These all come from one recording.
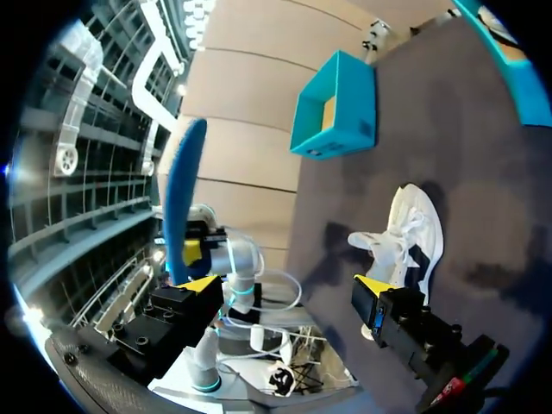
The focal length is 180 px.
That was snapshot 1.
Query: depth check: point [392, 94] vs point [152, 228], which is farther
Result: point [152, 228]
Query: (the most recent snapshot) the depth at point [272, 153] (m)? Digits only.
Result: 1.76
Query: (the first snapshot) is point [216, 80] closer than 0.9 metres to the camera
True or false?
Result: false
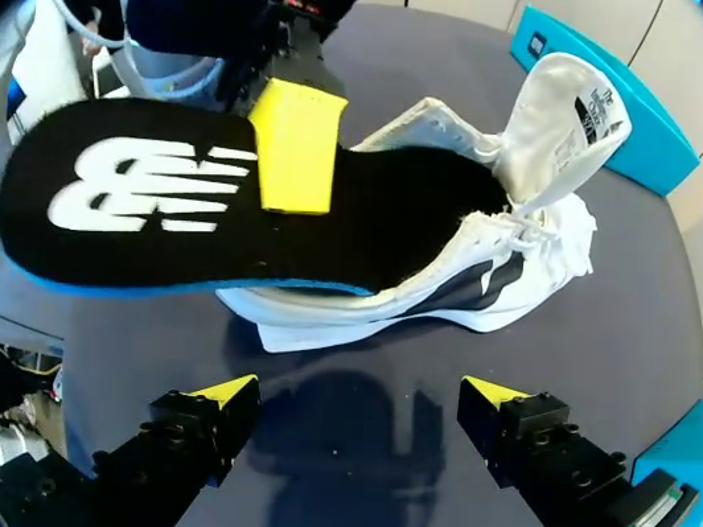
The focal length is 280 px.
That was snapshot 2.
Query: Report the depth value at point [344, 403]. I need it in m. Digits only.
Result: 0.17
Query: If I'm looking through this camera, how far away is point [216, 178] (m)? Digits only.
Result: 0.07
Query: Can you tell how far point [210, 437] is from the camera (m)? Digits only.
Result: 0.06
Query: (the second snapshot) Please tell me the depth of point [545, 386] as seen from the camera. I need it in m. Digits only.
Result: 0.17
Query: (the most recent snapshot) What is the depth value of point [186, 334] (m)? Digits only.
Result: 0.19
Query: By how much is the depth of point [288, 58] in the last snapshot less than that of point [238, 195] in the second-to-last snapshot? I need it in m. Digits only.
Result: 1.60
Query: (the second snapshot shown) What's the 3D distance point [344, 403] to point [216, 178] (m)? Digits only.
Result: 0.16
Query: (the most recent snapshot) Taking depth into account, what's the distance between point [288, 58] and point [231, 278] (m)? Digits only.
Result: 0.07
